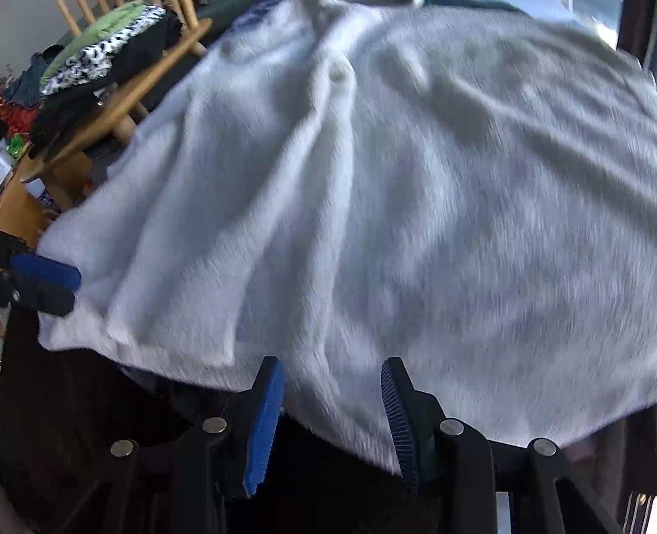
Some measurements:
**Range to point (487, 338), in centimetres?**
I'd say 13.4 centimetres.

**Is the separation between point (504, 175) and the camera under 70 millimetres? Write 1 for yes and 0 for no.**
0

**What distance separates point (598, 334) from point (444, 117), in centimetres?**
They're about 16.7 centimetres apart.

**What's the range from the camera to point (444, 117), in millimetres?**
It's about 193 millimetres away.

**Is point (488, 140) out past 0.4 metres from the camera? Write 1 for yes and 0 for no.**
0

